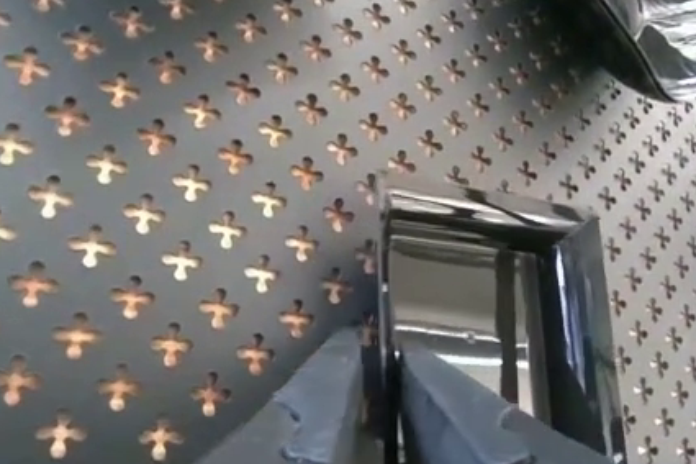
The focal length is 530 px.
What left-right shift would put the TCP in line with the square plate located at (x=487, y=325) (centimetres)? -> 2.7 cm to the right, more or less.
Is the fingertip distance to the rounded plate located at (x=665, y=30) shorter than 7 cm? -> no
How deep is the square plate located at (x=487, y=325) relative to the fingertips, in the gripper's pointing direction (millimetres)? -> 16 mm or so.
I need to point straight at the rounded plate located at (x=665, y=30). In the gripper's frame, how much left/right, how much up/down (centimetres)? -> It's 8.6 cm to the right and 6.9 cm up in the gripper's frame.
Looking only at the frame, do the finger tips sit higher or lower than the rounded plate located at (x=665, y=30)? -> In the frame, the finger tips appear lower than the rounded plate located at (x=665, y=30).
